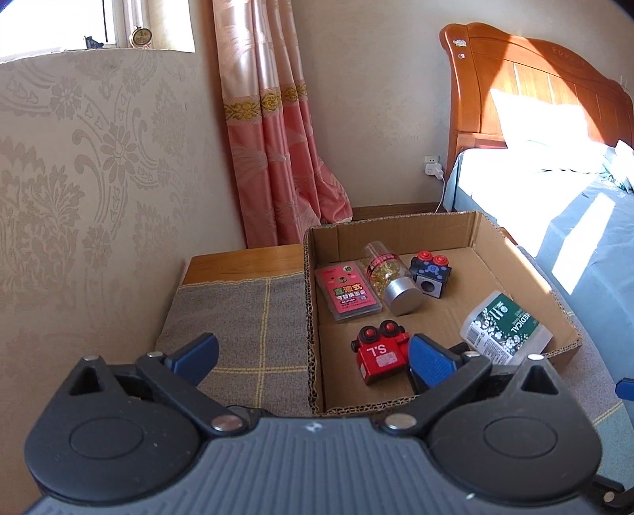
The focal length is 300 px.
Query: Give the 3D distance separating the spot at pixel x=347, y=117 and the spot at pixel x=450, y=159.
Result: ~52.9 cm
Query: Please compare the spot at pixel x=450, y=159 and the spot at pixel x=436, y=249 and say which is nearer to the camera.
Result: the spot at pixel x=436, y=249
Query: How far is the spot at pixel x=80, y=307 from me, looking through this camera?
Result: ~21.2 cm
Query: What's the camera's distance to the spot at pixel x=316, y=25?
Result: ~96.8 cm
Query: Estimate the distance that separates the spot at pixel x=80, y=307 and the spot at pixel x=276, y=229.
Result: ~76.3 cm
